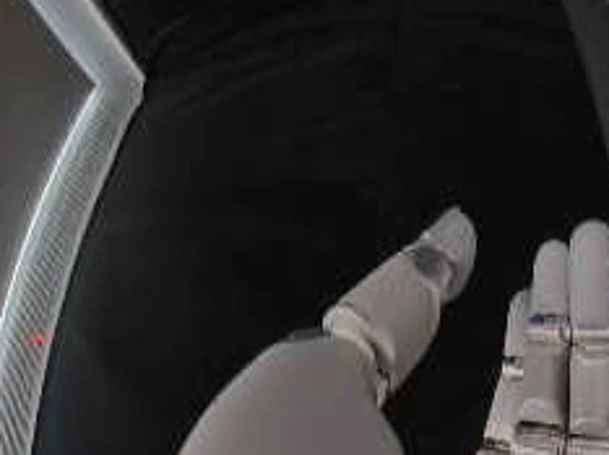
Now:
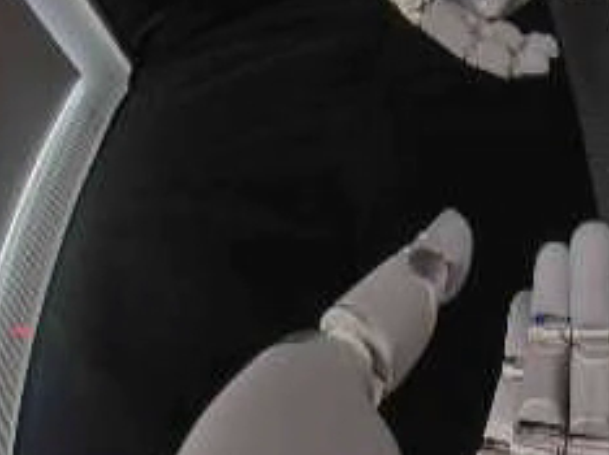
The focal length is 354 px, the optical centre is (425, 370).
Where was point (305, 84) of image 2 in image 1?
[320, 92]
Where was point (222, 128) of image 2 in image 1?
[237, 137]
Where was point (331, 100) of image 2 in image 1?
[346, 107]
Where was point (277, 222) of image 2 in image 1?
[295, 230]
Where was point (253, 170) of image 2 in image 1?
[269, 178]
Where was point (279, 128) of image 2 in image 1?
[295, 136]
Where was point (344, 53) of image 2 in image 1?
[358, 60]
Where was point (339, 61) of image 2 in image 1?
[353, 68]
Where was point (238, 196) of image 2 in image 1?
[254, 204]
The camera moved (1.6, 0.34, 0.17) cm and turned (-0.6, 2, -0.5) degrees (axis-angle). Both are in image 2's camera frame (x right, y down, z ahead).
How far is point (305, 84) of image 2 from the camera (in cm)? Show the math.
Same point in image 1: (320, 92)
Lens distortion: too large to triangulate
Depth ≈ 92.7 cm
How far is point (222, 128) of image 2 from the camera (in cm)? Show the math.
Same point in image 1: (237, 137)
Lens distortion: too large to triangulate
Depth ≈ 93.8 cm
